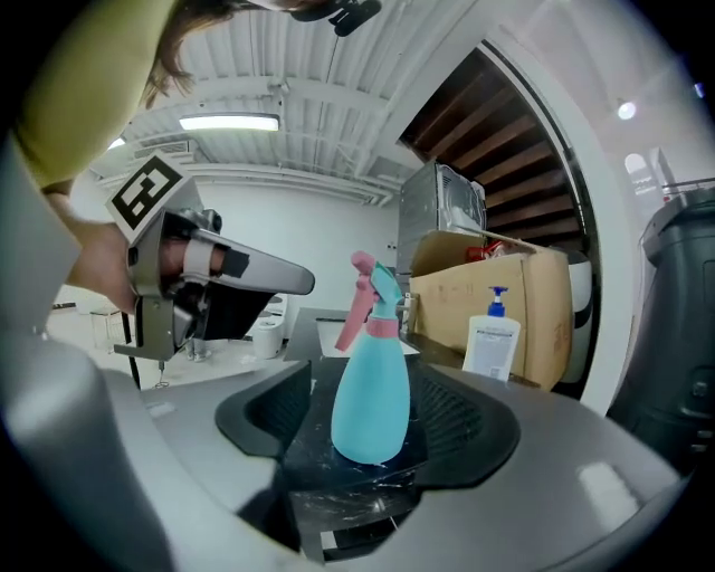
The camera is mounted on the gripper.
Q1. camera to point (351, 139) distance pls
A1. approx. 1.76m

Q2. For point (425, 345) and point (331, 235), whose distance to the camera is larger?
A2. point (331, 235)

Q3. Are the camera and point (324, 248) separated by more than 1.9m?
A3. yes

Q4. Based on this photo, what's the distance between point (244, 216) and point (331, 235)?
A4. approx. 1.41m

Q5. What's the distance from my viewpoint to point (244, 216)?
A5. approx. 2.20m

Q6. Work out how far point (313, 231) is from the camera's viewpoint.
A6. approx. 2.53m

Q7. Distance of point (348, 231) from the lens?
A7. approx. 2.69m

